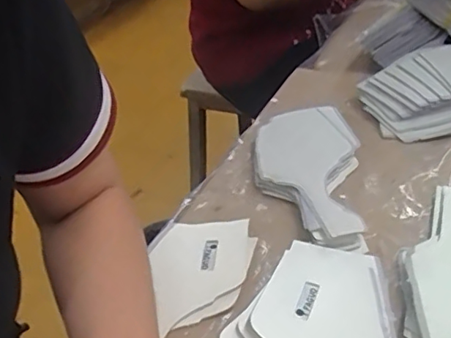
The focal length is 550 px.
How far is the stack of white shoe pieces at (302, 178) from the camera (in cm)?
52.0
